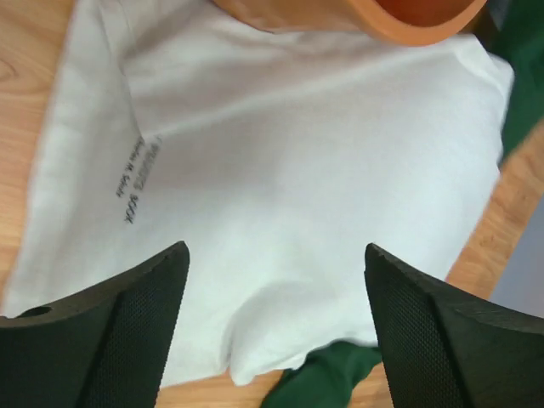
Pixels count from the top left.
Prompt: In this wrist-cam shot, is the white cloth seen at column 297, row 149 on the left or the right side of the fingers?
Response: Right

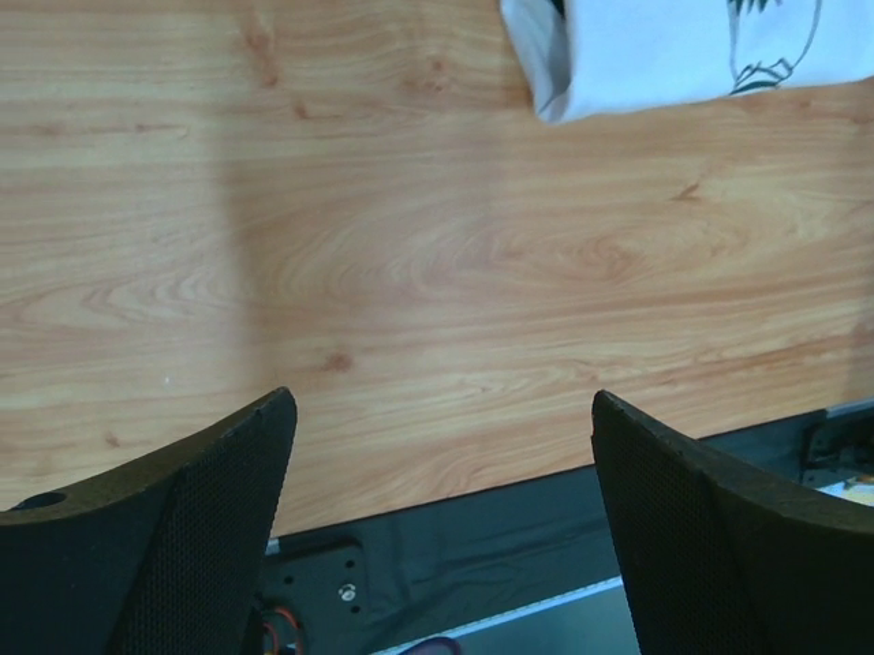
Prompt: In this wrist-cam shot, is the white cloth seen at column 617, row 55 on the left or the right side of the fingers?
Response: Right

